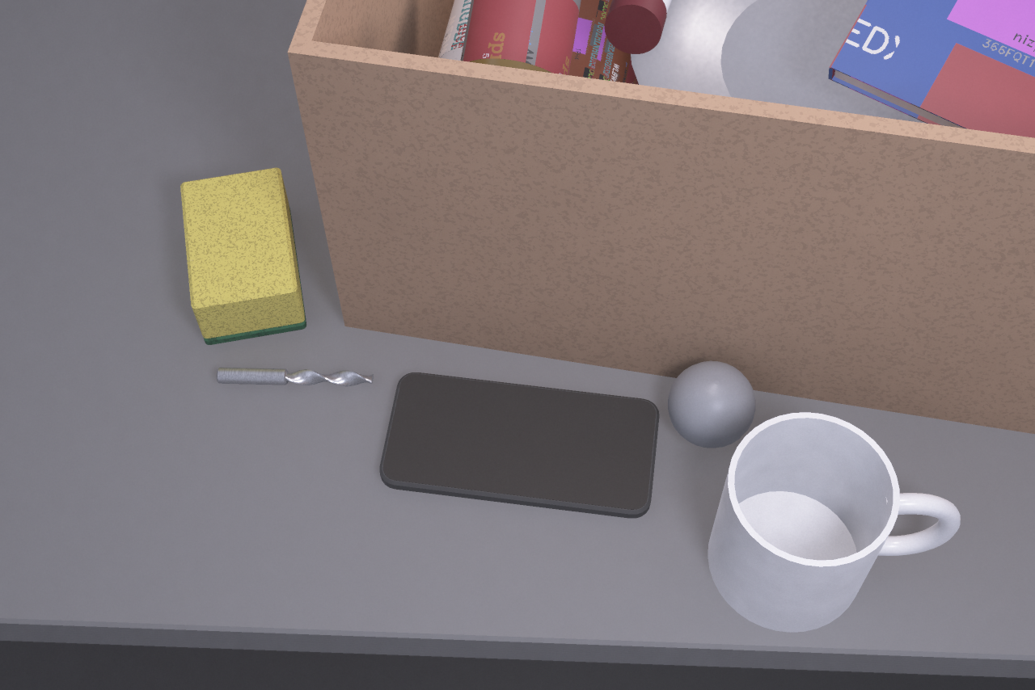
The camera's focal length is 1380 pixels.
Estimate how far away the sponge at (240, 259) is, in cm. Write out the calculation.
True size ≈ 9.5 cm
Edge pixels: (229, 176), (252, 337)
Size in pixels = √((252 - 229)² + (337 - 176)²) = 163 px
Depth = focal length × true size / size in pixels = 1380 × 9.5 / 163 = 80.4 cm
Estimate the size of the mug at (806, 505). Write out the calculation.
True size ≈ 8.8 cm
Edge pixels: (753, 429), (861, 584)
Size in pixels = √((861 - 753)² + (584 - 429)²) = 189 px
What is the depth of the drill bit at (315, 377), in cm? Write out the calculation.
True size ≈ 8.6 cm
Edge pixels: (216, 375), (373, 379)
Size in pixels = √((373 - 216)² + (379 - 375)²) = 157 px
Depth = focal length × true size / size in pixels = 1380 × 8.6 / 157 = 75.6 cm
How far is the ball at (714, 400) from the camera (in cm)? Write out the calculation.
True size ≈ 4.5 cm
Edge pixels: (680, 435), (742, 374)
Size in pixels = √((742 - 680)² + (435 - 374)²) = 87 px
Depth = focal length × true size / size in pixels = 1380 × 4.5 / 87 = 71.4 cm
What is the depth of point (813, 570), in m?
0.62
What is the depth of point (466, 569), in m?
0.70
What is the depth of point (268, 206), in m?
0.78
